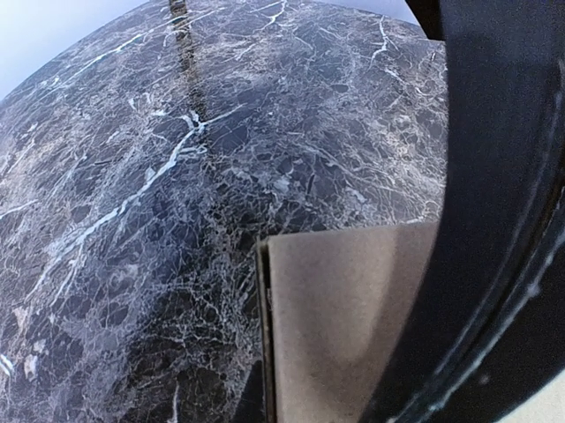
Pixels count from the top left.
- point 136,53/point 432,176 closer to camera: point 432,176
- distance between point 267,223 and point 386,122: 14.3 cm
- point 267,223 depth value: 18.3 cm
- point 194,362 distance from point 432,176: 20.0 cm
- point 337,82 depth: 27.5 cm
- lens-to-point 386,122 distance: 24.0 cm
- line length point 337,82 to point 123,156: 20.8 cm
